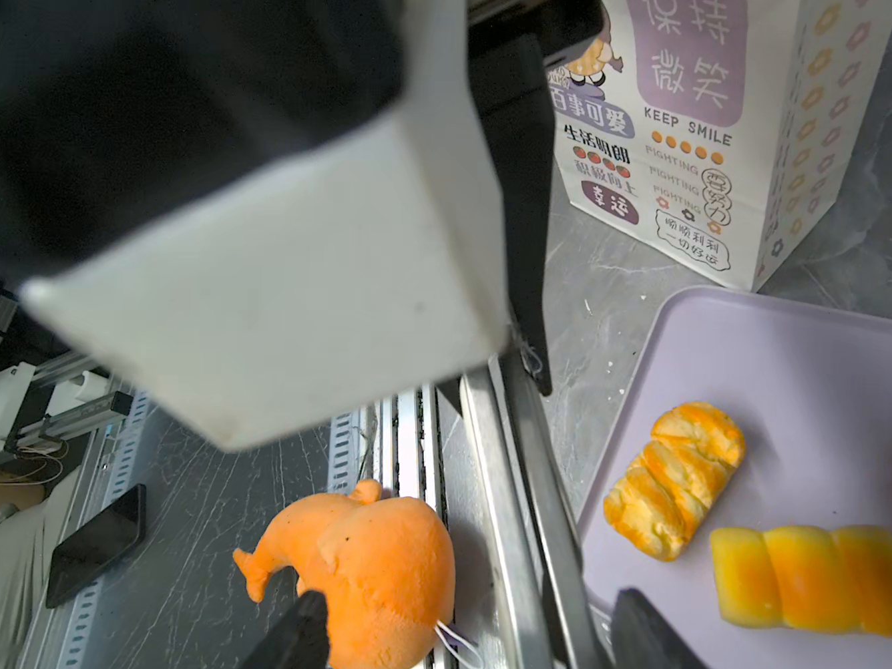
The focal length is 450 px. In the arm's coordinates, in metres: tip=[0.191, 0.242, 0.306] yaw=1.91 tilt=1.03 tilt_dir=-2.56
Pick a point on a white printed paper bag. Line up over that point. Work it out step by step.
White printed paper bag: pixel (717, 128)
Spot straight below the gripper: (609, 619)
Error right in the image ≈ 0.121 m
Error up in the image ≈ 0.245 m
Image right, in the arm's axes = (cos(yaw), sin(yaw)) = (cos(1.91), sin(1.91)) = (-0.333, 0.943)
Image up, in the arm's axes = (-sin(yaw), cos(yaw)) = (-0.943, -0.333)
Move = error right · image right + error up · image up = 0.121 · (-0.333, 0.943) + 0.245 · (-0.943, -0.333) = (-0.271, 0.033) m
Goal = tip + move = (0.191, 0.242) + (-0.271, 0.033) = (-0.080, 0.275) m
Length of the move = √((-0.271)² + 0.033²) = 0.273 m
Lined up already (within 0.02 m)? 0.273 ≥ 0.02, so no
